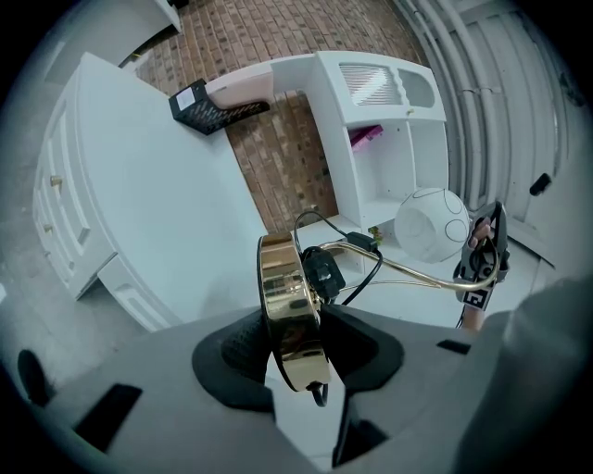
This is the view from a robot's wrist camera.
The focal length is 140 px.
Q: Report the point-to-point distance between pixel (258,130) and pixel (309,228). Answer in cm. Number only.
A: 58.6
Q: depth from camera for pixel (322,180)
Answer in cm. Number only.
A: 77.2
Q: Say which is more distant from the camera: pixel (237,173) or pixel (368,127).
A: pixel (237,173)
Q: For this photo, is pixel (309,228) or pixel (380,216) closer to the camera?
A: pixel (380,216)
Q: Compute the depth of pixel (243,218) in camera coordinates. Answer in cm. Number only.
A: 59.5
Q: Depth to pixel (258,130), please. Answer in cm. Number only.
A: 61.1
